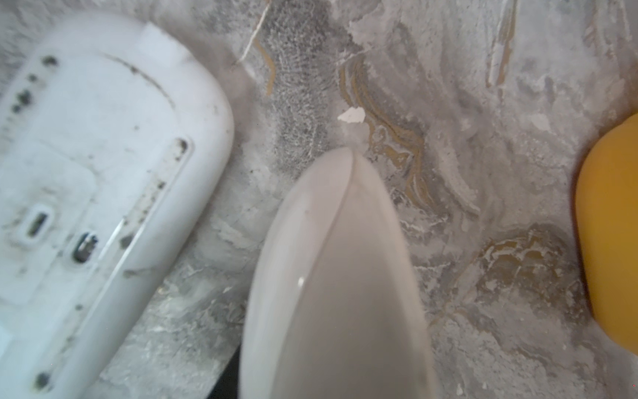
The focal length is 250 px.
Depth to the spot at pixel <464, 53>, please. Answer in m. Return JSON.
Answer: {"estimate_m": 0.121}
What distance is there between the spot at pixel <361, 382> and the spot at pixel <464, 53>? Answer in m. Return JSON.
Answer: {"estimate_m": 0.137}
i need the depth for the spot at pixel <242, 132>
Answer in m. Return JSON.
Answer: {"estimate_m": 0.093}
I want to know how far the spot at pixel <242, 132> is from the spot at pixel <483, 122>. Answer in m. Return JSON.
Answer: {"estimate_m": 0.120}
